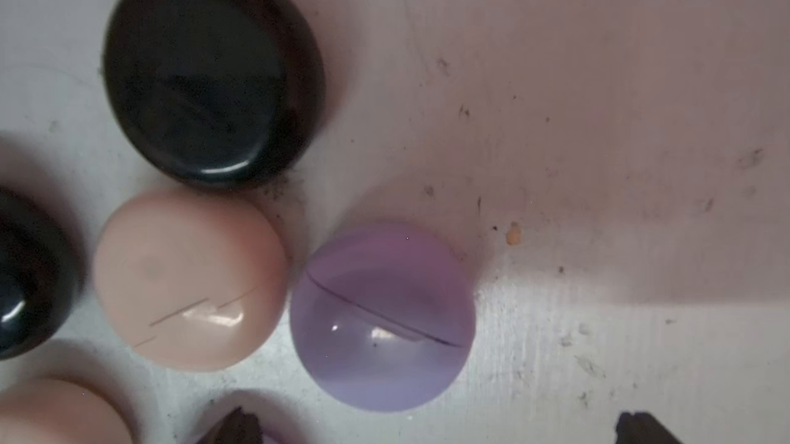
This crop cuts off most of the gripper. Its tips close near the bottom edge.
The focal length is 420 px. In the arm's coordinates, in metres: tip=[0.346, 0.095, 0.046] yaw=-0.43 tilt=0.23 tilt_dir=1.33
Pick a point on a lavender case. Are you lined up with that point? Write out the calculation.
Lavender case: at (382, 314)
Going straight down, the gripper lands at: (452, 398)
Gap right in the image ≈ -0.017 m
Gap up in the image ≈ 0.022 m
Image right, in the arm's axes = (cos(yaw), sin(yaw)) = (cos(-0.43), sin(-0.43)) = (0.909, -0.417)
Image up, in the arm's axes = (-sin(yaw), cos(yaw)) = (0.417, 0.909)
Move = gap right · image right + gap up · image up = -0.017 · (0.909, -0.417) + 0.022 · (0.417, 0.909) = (-0.006, 0.027) m
Goal = tip + move = (0.346, 0.095) + (-0.006, 0.027) = (0.340, 0.122) m
Distance to move = √((-0.006)² + 0.027²) = 0.028 m
Lined up (within 0.02 m)? 0.028 ≥ 0.02, so no
